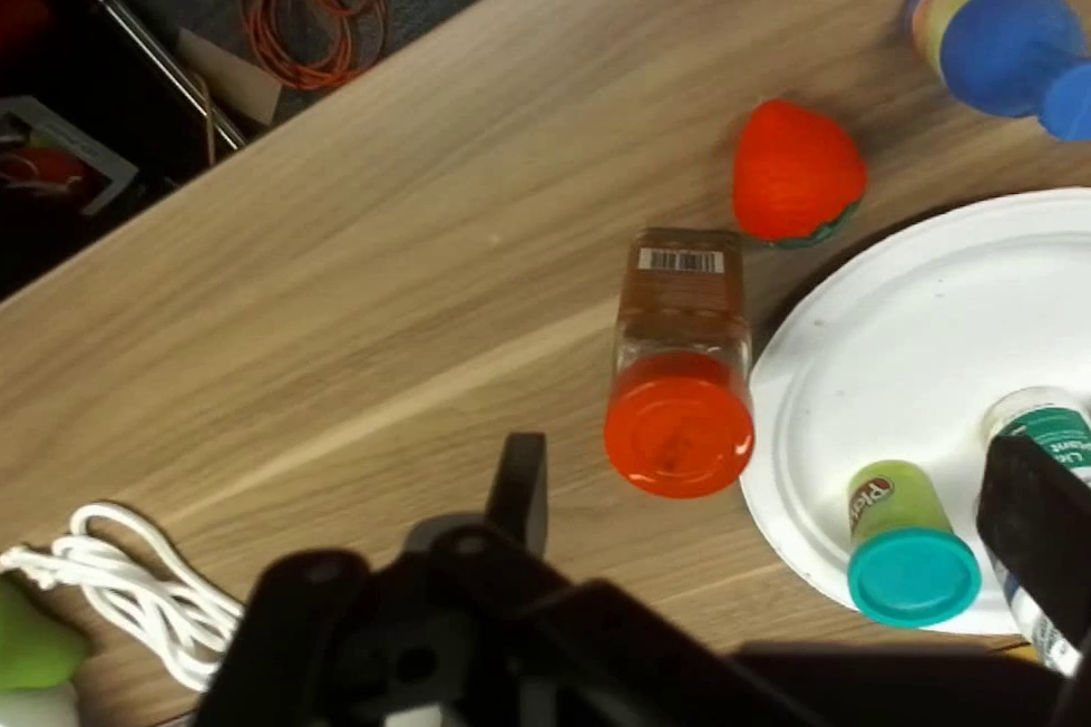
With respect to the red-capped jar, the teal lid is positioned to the right in the frame.
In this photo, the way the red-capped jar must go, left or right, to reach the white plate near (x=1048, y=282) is right.
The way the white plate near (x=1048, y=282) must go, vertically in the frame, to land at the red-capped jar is down.
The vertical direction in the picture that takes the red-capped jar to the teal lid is down.
